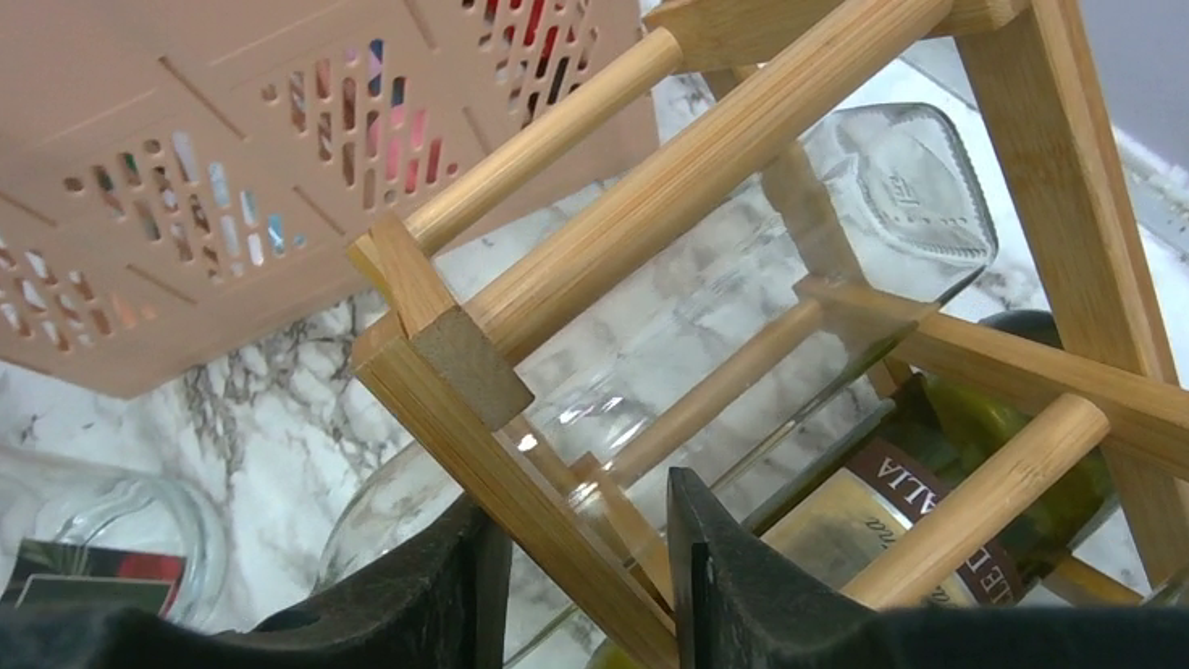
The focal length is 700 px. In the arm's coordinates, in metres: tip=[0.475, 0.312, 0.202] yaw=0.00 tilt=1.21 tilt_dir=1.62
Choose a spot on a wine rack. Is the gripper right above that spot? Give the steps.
Wine rack: at (740, 126)
Spot straight below the gripper: (596, 481)
Error right in the image: about 0.032 m
Error up in the image: about 0.044 m
Image right, in the arm's axes = (cos(yaw), sin(yaw)) = (cos(0.00), sin(0.00)) = (1.000, 0.000)
Image up, in the arm's axes = (-sin(yaw), cos(yaw)) = (0.000, 1.000)
Move = error right * image right + error up * image up = 0.032 * (1.000, 0.000) + 0.044 * (0.000, 1.000) = (0.032, 0.044) m
Goal = tip + move = (0.475, 0.312) + (0.032, 0.044) = (0.507, 0.356) m
Distance to move = sqrt(0.032^2 + 0.044^2) = 0.054 m
Lined up (within 0.02 m)? 0.054 >= 0.02, so no
